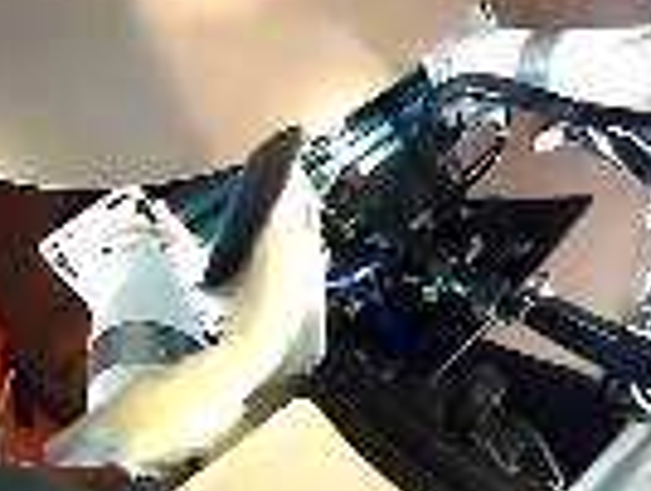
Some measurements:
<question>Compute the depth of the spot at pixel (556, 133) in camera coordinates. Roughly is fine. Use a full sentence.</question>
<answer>From the viewpoint of this photo, the spot at pixel (556, 133) is 160cm away.</answer>
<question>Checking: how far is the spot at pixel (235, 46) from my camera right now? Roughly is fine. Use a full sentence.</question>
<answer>The depth of the spot at pixel (235, 46) is 25cm.</answer>
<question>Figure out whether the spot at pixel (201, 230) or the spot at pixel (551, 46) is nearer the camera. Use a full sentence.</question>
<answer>Out of the spot at pixel (551, 46) and the spot at pixel (201, 230), closest to the camera is the spot at pixel (551, 46).</answer>
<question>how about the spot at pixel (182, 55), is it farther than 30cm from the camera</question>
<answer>no</answer>
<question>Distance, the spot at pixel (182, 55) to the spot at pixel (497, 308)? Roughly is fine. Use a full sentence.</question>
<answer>distance from the spot at pixel (182, 55) to the spot at pixel (497, 308) is roughly 28cm</answer>
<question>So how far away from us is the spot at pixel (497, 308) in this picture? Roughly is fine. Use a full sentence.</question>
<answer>The distance from the camera to the spot at pixel (497, 308) comes out to 25cm.</answer>
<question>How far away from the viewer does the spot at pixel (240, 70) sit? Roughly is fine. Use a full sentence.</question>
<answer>The spot at pixel (240, 70) has a depth from the camera of 26cm.</answer>
